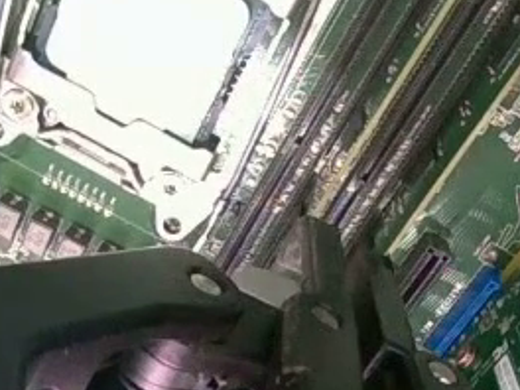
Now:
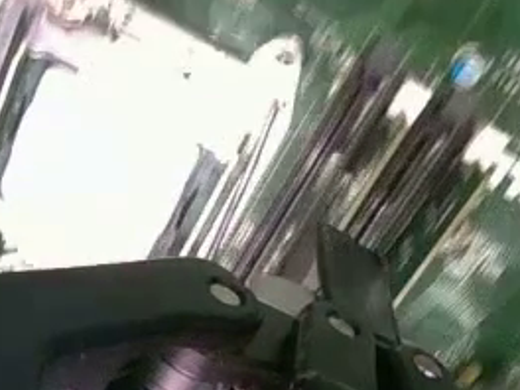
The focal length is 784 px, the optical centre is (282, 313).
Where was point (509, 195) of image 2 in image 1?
out of view
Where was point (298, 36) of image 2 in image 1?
out of view
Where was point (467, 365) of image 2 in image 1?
out of view
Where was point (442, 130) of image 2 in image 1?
out of view
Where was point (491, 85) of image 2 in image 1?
out of view
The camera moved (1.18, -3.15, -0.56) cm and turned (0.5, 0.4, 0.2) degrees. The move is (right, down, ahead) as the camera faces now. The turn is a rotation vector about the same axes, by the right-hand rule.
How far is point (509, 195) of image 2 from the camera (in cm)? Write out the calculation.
Match in image 1: out of view, so can't triangulate
Depth ≈ 20.2 cm
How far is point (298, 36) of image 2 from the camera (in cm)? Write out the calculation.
Match in image 1: out of view, so can't triangulate
Depth ≈ 18.7 cm
